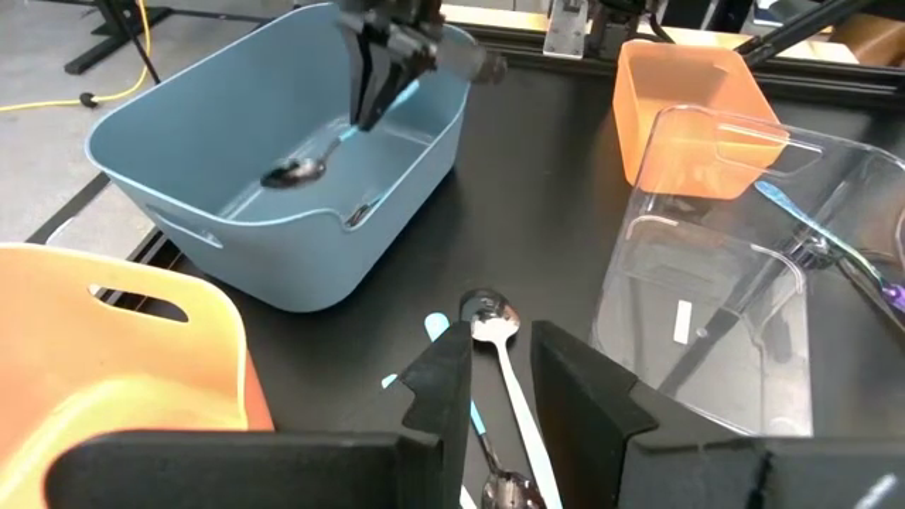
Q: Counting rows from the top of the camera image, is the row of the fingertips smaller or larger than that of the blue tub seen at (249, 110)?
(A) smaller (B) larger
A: B
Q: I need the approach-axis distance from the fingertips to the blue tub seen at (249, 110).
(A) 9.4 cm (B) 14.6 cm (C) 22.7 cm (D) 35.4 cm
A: D
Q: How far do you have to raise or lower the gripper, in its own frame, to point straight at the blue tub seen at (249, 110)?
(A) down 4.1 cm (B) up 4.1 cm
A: B
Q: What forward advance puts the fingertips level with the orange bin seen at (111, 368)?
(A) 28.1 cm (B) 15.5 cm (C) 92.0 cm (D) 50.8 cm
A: B
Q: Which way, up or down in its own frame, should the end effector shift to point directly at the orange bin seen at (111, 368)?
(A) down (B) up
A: A
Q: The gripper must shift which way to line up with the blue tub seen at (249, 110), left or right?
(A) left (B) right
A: A
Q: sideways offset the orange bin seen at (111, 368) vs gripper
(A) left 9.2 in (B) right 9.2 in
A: A
